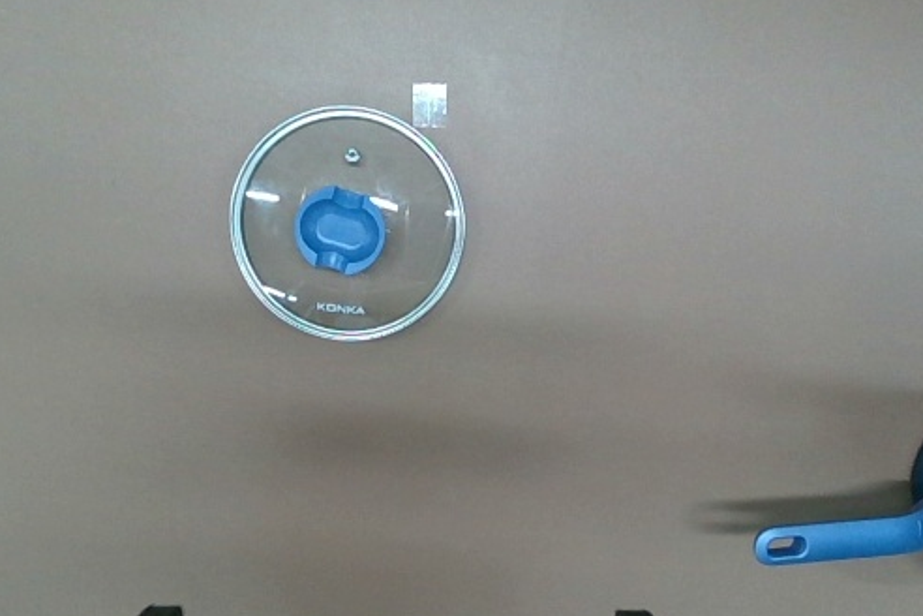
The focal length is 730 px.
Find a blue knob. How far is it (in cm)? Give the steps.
Location: (340, 222)
Edge pixels: (296, 216), (384, 245)
Size in the image = sqrt((384 - 296)^2 + (245 - 216)^2) = 93 px
Physical size: about 6.1 cm
Depth = focal length * physical size / size in the image = 730 * 6.1 / 93 = 47.9 cm
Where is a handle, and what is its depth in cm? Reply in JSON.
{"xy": [828, 541], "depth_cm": 50.4}
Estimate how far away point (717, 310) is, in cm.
56.8
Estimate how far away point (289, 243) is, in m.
0.540
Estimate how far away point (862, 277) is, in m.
0.566
